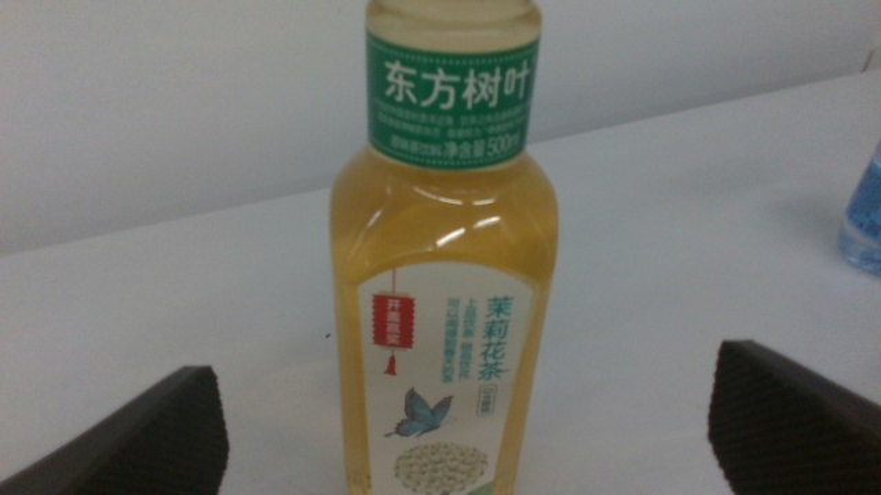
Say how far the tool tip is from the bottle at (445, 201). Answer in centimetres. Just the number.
5.8

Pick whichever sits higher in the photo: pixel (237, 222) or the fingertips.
pixel (237, 222)

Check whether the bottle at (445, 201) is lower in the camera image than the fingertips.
no

